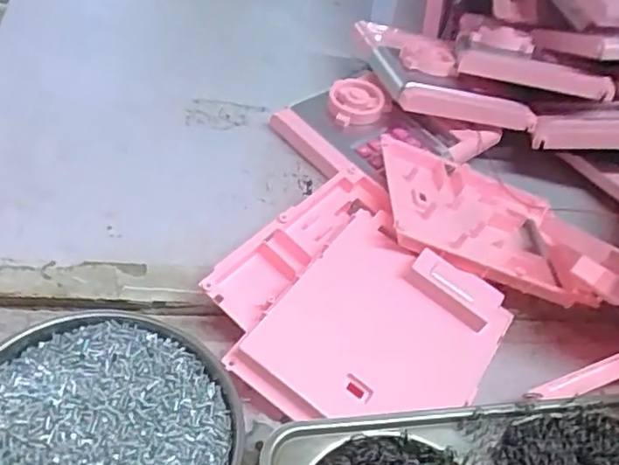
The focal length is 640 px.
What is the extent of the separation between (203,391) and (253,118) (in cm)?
29.4

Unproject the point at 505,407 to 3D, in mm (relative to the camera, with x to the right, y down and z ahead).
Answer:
(102, 91, 330)

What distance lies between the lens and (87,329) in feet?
1.14

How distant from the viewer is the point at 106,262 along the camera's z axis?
1.317ft

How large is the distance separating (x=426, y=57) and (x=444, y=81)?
2.7 cm

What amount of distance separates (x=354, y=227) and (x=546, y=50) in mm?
290

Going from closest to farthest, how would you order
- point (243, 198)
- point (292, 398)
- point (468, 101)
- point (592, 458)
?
1. point (592, 458)
2. point (292, 398)
3. point (243, 198)
4. point (468, 101)

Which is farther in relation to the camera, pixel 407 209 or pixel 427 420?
pixel 407 209

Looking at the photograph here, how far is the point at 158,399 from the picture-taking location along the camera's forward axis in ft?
1.08

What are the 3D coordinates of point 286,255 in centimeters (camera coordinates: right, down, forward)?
(-1.5, 1.5, 41.0)

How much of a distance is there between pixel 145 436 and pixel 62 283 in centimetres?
11.5

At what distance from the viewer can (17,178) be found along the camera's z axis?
0.44 meters

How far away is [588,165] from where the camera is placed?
56.4 centimetres

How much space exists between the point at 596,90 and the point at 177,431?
16.94 inches

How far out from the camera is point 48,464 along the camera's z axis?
29.5cm

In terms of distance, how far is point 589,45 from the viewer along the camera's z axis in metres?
0.53

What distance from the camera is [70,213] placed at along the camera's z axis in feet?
1.38

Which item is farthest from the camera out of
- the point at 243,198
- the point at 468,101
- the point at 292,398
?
the point at 468,101

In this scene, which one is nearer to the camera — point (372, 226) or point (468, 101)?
point (372, 226)

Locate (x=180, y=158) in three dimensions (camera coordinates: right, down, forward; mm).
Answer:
(-100, -57, 493)

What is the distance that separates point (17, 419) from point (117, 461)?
0.166ft

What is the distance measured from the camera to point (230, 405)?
0.34m

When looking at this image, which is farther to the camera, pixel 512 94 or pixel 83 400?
pixel 512 94
